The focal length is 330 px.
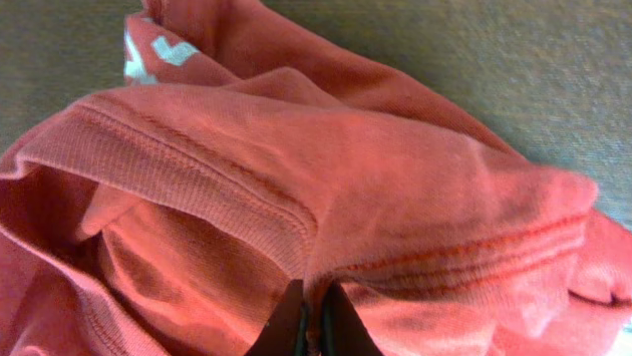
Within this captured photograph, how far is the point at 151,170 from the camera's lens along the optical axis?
0.091 metres

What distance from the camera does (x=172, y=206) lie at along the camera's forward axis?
0.093 m

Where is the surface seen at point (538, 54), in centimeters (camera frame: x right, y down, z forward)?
(8.7, -4.8, 12.7)

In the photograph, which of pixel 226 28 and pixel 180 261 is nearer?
pixel 180 261

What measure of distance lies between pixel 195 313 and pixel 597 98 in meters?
0.172

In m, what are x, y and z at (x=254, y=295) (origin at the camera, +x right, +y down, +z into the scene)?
(-0.021, 0.040, 0.110)

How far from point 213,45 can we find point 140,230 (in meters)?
0.078

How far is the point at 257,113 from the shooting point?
0.276ft

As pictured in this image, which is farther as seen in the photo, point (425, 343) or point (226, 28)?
point (226, 28)

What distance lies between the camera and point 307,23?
14.0 centimetres

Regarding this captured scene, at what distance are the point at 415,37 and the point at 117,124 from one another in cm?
11.4

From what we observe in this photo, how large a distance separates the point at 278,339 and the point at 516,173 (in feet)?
0.226

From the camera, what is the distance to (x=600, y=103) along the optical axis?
12.6 cm

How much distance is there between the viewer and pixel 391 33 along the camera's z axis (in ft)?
0.441

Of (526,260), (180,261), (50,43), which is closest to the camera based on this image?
(526,260)

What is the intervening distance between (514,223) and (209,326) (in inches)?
4.13

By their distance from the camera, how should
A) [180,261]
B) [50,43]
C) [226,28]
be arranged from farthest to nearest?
1. [50,43]
2. [226,28]
3. [180,261]

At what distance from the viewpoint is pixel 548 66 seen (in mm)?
127

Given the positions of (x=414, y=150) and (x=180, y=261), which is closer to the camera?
(x=414, y=150)

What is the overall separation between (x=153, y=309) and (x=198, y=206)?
0.171 ft

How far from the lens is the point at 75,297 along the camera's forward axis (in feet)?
0.406

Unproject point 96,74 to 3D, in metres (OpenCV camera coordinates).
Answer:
(-0.110, -0.052, 0.161)

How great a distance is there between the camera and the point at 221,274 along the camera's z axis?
0.109 m
